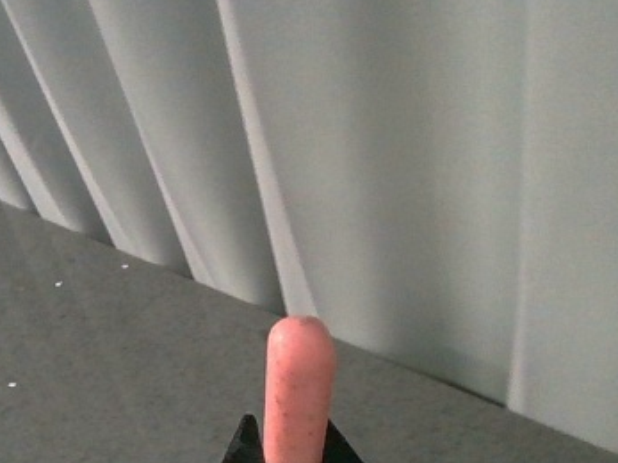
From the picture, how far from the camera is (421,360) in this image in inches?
22.87

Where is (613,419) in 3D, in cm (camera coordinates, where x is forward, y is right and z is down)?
(47.4, 19.2, 12.1)

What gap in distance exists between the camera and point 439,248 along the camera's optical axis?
1.731ft

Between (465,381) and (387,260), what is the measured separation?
0.379ft

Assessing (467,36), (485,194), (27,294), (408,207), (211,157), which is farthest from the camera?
(27,294)

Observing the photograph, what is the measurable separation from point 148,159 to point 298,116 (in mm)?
213

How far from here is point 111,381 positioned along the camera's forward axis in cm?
60.1

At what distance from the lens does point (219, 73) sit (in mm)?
507

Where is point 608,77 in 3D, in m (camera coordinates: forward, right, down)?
(0.334, 0.129, -0.067)

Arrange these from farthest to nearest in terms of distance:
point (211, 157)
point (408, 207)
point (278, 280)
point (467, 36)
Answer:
point (278, 280) → point (211, 157) → point (408, 207) → point (467, 36)

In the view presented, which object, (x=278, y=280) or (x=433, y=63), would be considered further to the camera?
(x=278, y=280)

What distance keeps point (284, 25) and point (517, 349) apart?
25.6cm

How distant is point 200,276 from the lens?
0.685 metres

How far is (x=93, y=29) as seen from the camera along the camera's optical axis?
1.851 feet

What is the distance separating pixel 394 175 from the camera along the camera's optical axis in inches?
19.29

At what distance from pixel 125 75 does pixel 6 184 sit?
1.375 feet

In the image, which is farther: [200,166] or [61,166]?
[61,166]

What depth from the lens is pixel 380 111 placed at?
18.07 inches

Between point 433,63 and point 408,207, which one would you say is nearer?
point 433,63

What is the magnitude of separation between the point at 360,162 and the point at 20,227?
0.532 m

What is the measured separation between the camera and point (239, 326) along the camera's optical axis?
0.633 m

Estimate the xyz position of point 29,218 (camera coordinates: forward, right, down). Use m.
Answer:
(0.858, -0.352, -0.018)

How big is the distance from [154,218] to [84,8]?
0.210 m
